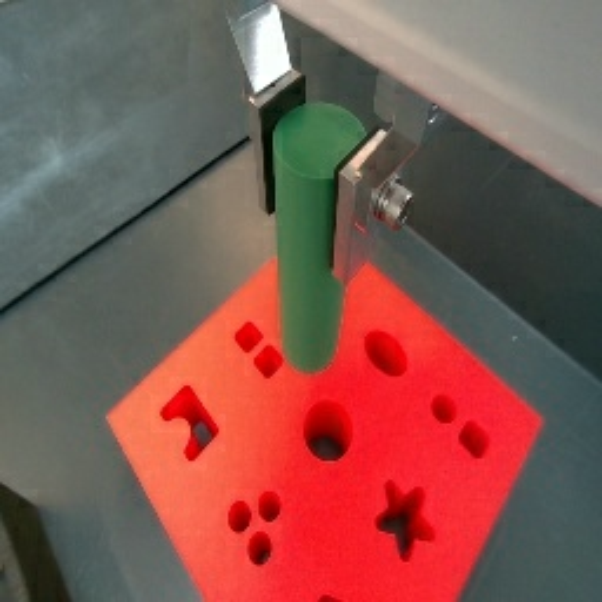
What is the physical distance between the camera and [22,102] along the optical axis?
0.386 m

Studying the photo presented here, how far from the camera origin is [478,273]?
0.384 m

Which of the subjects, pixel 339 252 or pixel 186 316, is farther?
pixel 186 316

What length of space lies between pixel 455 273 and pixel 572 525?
19.5cm

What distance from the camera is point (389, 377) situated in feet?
0.927

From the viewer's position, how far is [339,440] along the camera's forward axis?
0.294 metres

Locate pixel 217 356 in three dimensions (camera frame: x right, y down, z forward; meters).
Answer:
(-0.061, 0.033, 0.292)

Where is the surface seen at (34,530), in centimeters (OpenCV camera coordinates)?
(-18.7, 12.4, 26.1)

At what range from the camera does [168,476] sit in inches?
9.78

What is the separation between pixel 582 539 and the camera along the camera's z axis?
27.4 cm

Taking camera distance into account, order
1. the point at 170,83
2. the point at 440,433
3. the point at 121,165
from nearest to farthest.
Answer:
1. the point at 440,433
2. the point at 121,165
3. the point at 170,83

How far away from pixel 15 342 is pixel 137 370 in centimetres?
13.0

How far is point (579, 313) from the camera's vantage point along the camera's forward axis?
0.327 metres

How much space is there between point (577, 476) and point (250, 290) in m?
0.293

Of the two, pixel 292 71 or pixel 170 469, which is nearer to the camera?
pixel 292 71

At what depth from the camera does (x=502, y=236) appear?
35.1 centimetres

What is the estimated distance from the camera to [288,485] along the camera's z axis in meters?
0.245

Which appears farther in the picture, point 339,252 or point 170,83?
point 170,83

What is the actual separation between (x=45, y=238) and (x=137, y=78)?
178mm

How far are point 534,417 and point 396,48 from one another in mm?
269

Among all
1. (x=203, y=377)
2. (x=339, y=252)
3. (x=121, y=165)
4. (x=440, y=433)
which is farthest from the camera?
(x=121, y=165)

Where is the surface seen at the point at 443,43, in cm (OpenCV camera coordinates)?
(2.7, -3.5, 6.6)

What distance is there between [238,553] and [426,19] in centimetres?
23.1
